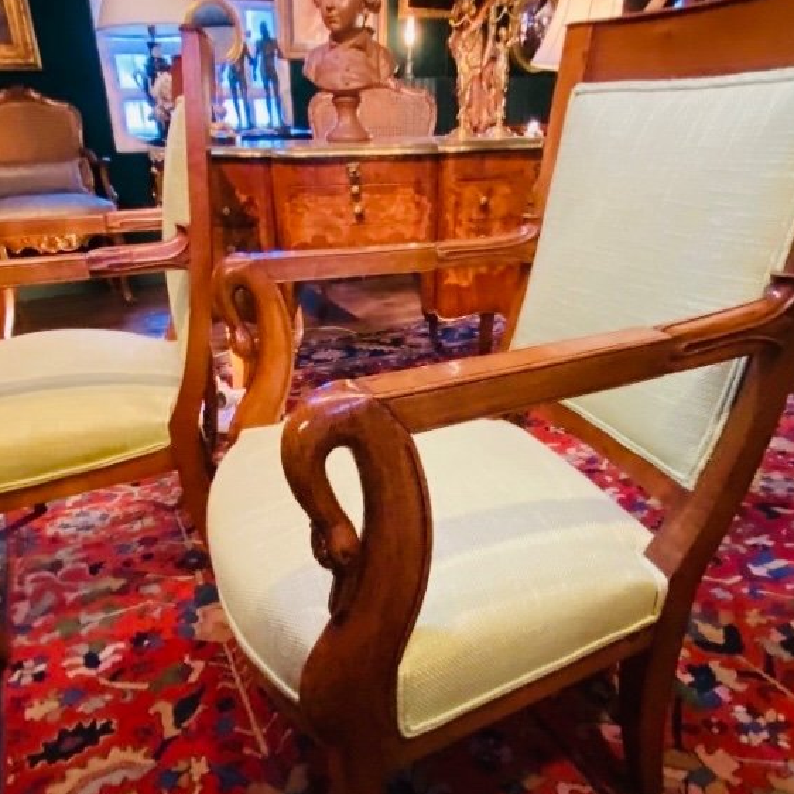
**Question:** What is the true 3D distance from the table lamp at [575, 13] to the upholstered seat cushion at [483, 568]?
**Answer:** roughly 6.5 feet

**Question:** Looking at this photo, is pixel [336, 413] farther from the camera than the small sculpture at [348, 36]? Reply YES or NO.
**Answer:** NO

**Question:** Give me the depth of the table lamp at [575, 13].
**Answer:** roughly 7.1 feet

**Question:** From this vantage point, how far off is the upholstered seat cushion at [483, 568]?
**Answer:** roughly 2.4 feet

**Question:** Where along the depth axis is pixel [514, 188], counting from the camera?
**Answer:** roughly 6.4 feet

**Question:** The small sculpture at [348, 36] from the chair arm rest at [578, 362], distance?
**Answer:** roughly 4.5 feet

